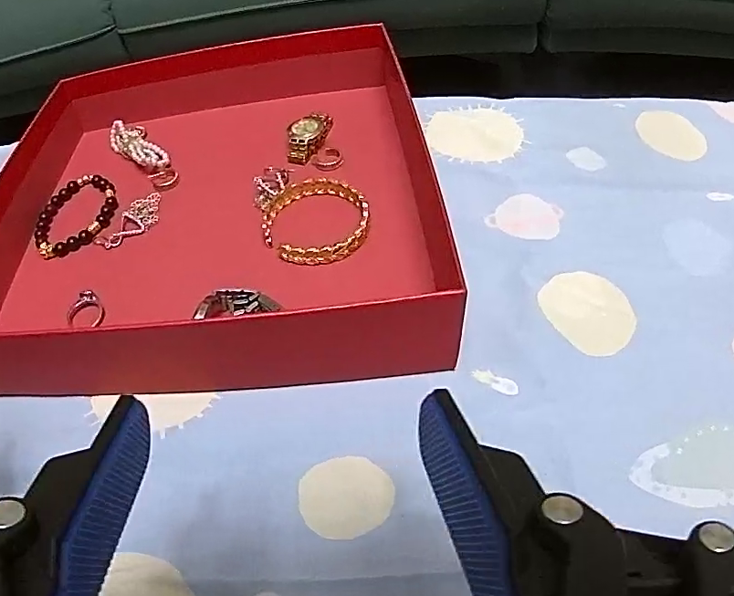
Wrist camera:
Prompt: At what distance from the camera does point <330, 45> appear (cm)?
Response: roughly 35.3 cm

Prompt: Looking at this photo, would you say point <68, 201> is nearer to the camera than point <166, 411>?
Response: no

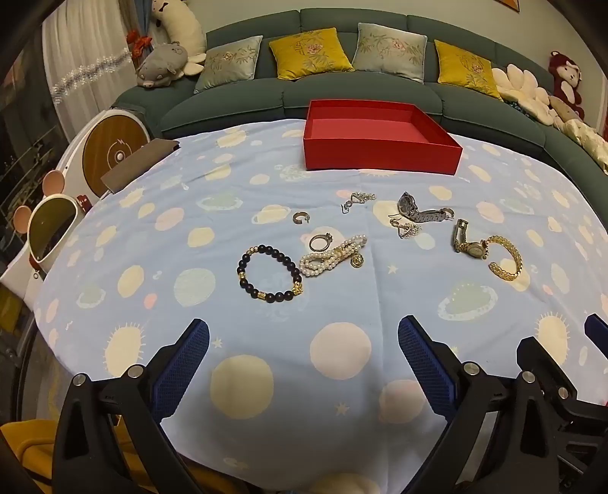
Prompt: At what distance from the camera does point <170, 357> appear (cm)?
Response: roughly 7.6 cm

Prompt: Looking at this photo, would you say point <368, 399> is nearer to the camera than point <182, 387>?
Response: no

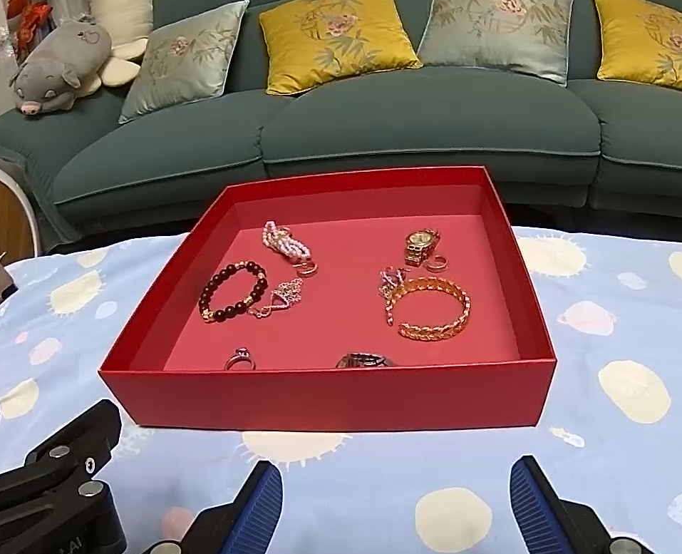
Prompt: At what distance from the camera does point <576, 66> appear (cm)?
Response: roughly 102.6 cm

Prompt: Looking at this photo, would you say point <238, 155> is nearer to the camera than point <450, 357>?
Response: no

